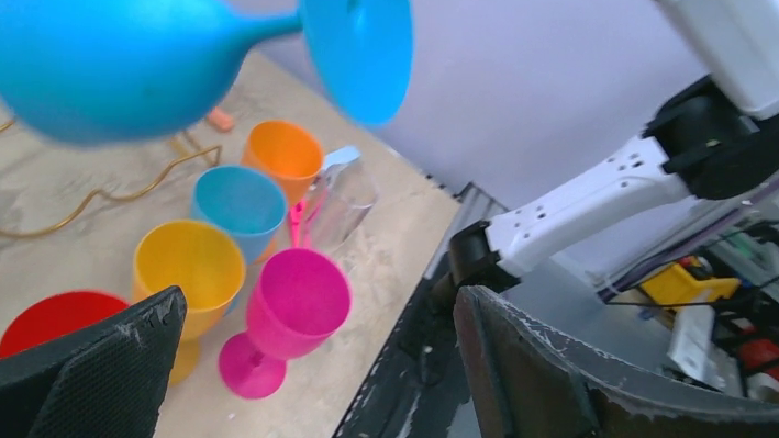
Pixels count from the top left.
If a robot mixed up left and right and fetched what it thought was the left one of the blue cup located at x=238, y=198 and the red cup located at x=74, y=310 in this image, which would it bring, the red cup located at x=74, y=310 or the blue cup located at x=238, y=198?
The blue cup
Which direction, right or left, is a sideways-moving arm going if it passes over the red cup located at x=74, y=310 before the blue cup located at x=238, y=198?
Right
